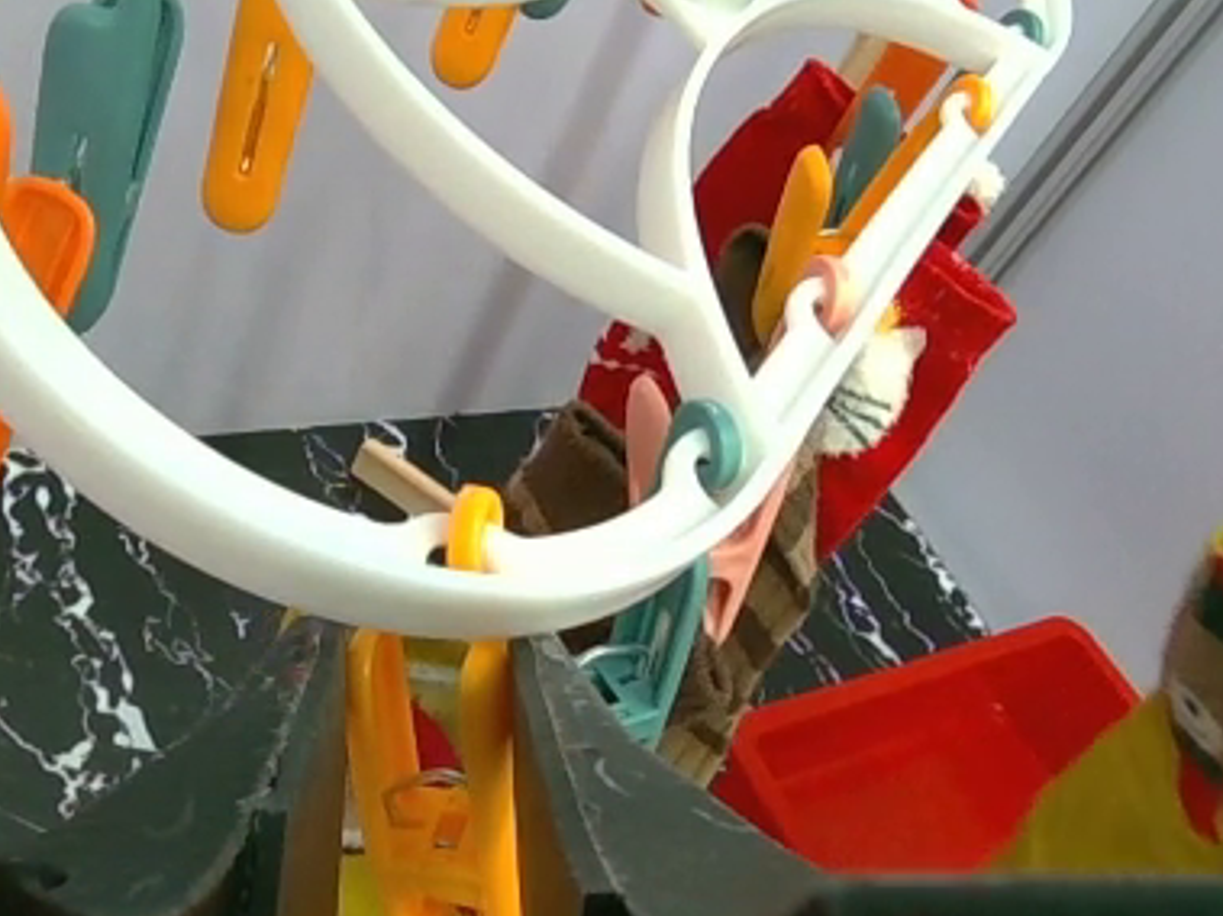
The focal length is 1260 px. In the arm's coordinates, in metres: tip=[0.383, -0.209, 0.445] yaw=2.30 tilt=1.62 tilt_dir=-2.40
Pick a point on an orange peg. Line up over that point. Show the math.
Orange peg: at (443, 827)
Going straight down, the gripper lands at: (437, 661)
Gap right in the picture ≈ 0.010 m
Gap up in the picture ≈ -0.006 m
Picture right, in the arm's axes = (cos(yaw), sin(yaw)) = (cos(2.30), sin(2.30)) = (-0.666, 0.746)
Picture up, in the arm's axes = (-sin(yaw), cos(yaw)) = (-0.746, -0.666)
Move = gap right × picture right + gap up × picture up = 0.010 × (-0.666, 0.746) + (-0.006) × (-0.746, -0.666) = (-0.002, 0.011) m
New position = tip + move = (0.383, -0.209) + (-0.002, 0.011) = (0.381, -0.198) m
Distance to move = √((-0.002)² + 0.011²) = 0.011 m
Lined up before the move (within 0.02 m)? 0.011 < 0.02, so yes
